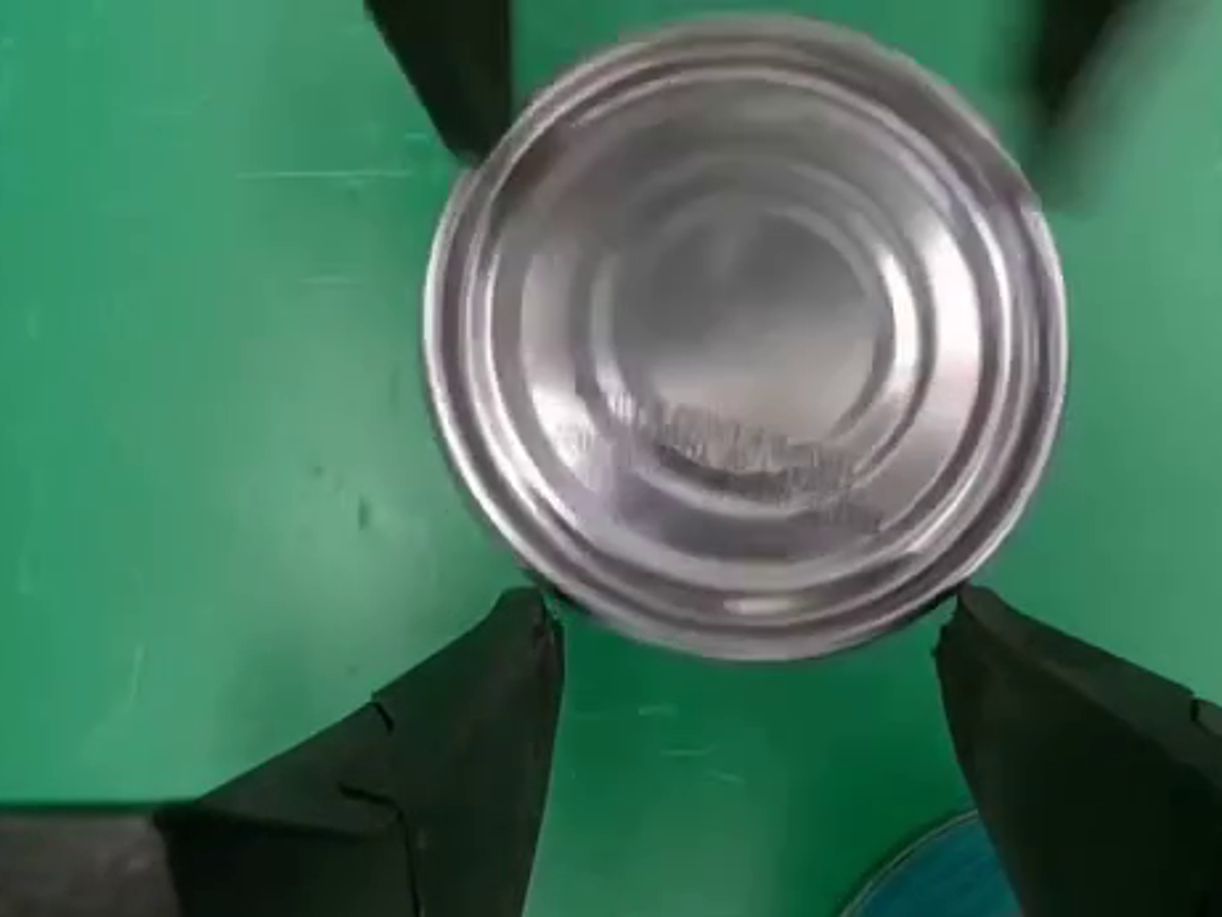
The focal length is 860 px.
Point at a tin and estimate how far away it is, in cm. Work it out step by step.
Pixel: (746, 303)
Opposite edges: (527, 561), (975, 113)
Size in pixels = √((975 − 527)² + (561 − 113)²) = 634 px
Real size ≈ 8.6 cm
Depth = focal length × real size ÷ size in pixels = 860 × 8.6 ÷ 634 = 11.7 cm
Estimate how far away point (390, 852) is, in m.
0.056
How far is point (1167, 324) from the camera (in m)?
0.150
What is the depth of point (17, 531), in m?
0.127
